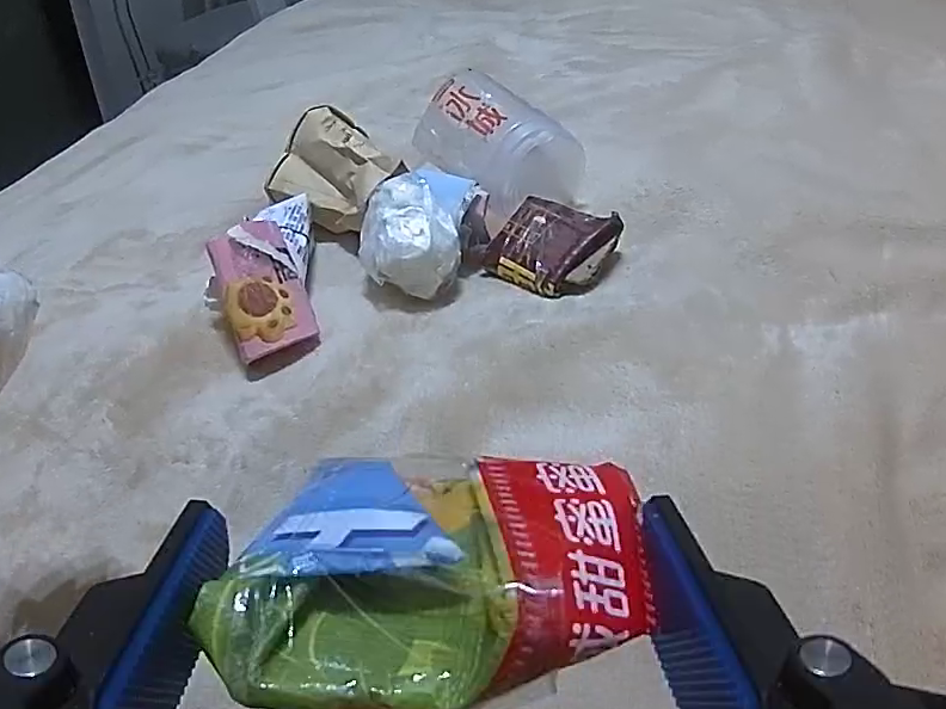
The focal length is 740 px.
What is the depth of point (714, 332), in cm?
29.5
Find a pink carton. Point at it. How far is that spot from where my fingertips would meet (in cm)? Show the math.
Where the fingertips would meet: at (427, 534), depth ≈ 12.9 cm
Pink carton: at (262, 296), depth ≈ 33.5 cm
Forward = object depth - fingertip depth = 33.5 - 12.9 = 20.6 cm
Right of the fingertips ≈ -7.5 cm
Down from the fingertips ≈ -5.3 cm
Straight-line distance = √(forward² + right² + down²) = √(20.6² + (-7.5)² + (-5.3)²) = 22.6 cm
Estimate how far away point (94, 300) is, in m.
0.403
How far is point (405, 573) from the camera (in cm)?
9.7
